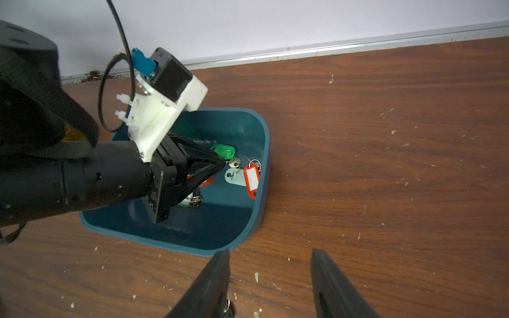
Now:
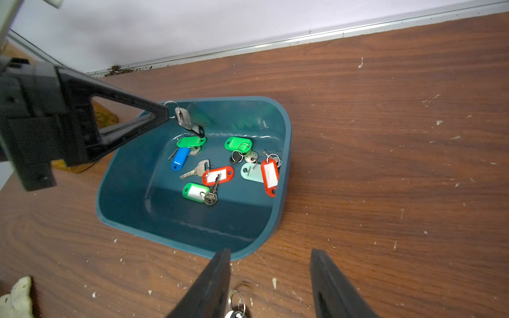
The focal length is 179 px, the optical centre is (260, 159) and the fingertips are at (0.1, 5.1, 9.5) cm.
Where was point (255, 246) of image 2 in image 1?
[235, 243]
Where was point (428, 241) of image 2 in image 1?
[384, 231]
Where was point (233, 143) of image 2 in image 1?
[217, 150]
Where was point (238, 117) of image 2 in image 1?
[222, 126]
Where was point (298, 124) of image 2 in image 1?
[277, 132]
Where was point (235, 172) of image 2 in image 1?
[219, 177]
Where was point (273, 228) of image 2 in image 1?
[253, 226]
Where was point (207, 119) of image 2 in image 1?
[192, 127]
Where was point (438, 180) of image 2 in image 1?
[392, 180]
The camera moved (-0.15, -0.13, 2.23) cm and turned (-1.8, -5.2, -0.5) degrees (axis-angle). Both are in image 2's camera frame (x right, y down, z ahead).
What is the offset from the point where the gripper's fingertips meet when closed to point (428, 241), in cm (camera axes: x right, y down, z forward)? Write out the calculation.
Same point in image 1: (384, 231)
Lens distortion: small
With the camera's turn undone = (384, 231) rotated by (1.8, 5.2, 0.5) degrees = (407, 231)
Parallax in x = 407 − 428 = -21 px
Pixels from centre = 407 − 260 = 147 px
Depth = (focal length × move right − pixels from centre × move ahead) ÷ parallax = (179 × (-0.15) − 147 × 2.23) ÷ (-21) = (-26.85 − 327.81) ÷ (-21) = -354.66 ÷ (-21) = 16.9 cm
Right of the camera ≈ 15.9 cm
Down from the camera ≈ 7.3 cm
From the fingertips = (right, down, depth) − fingertips = (15.9, 7.3, 16.9) − (0.1, 5.1, 9.5) = (15.8, 2.2, 7.4) cm
Would closing now pinch that exact spot? no
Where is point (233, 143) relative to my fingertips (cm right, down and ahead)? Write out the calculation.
Same point in image 1: (217, 150)
Lens distortion: small
With the camera's turn undone = (217, 150) rotated by (1.8, 5.2, 0.5) degrees = (234, 144)
Parallax in x = 234 − 233 = 1 px, too small to triangulate
Estimated depth ≈ 26.9 cm
Right of the camera ≈ -4.1 cm
Down from the camera ≈ -2.2 cm
From the fingertips = (right, down, depth) − fingertips = (-4.1, -2.2, 26.9) − (0.1, 5.1, 9.5) = (-4.2, -7.3, 17.4) cm
Would closing now pinch that exact spot? no
